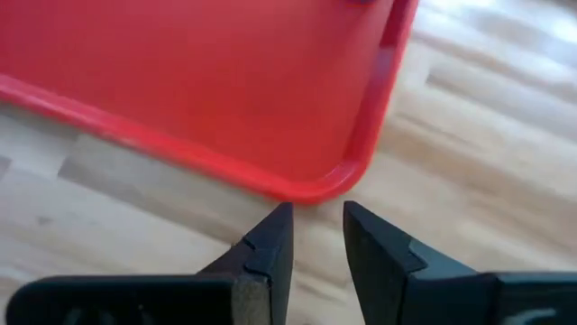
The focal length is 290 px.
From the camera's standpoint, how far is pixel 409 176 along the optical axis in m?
0.287

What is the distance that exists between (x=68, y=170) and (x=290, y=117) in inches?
8.23

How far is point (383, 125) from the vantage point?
11.60 inches

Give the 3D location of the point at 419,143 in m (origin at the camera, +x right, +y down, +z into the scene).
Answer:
(0.127, -0.020, 0.295)

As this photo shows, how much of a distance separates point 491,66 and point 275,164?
262 millimetres

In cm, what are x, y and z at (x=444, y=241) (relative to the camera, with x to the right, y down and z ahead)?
(14.4, 7.5, 27.8)

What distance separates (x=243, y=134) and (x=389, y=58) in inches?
6.43

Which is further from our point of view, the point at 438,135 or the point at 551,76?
the point at 551,76

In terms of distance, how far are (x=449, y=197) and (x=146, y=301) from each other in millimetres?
305

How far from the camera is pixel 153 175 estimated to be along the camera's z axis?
26.6 cm

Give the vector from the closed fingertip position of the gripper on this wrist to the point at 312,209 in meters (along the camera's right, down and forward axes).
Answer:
(0.007, 0.025, 0.164)

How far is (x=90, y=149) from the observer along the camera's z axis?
0.266m

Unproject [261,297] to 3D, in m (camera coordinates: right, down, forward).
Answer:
(-0.005, 0.022, 0.048)

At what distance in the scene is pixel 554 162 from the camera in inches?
11.97

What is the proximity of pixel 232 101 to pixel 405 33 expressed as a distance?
0.185 m

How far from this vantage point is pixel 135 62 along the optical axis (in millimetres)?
283

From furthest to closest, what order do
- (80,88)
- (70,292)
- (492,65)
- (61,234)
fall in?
(492,65)
(80,88)
(61,234)
(70,292)

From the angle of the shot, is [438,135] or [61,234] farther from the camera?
[438,135]

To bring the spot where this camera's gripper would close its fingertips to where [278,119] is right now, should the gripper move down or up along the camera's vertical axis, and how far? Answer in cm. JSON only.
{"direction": "up", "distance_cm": 6.1}

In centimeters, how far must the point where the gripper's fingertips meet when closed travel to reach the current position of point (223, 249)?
17.8

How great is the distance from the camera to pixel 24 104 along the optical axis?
0.826 ft

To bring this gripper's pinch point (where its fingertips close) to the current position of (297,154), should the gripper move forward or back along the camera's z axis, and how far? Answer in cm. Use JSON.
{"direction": "forward", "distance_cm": 17.1}

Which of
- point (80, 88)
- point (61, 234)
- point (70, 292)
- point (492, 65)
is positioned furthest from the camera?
point (492, 65)

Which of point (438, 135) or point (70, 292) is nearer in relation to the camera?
point (70, 292)

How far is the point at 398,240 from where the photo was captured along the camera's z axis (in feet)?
0.242

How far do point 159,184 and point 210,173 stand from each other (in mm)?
54

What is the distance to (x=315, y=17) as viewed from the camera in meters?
0.310
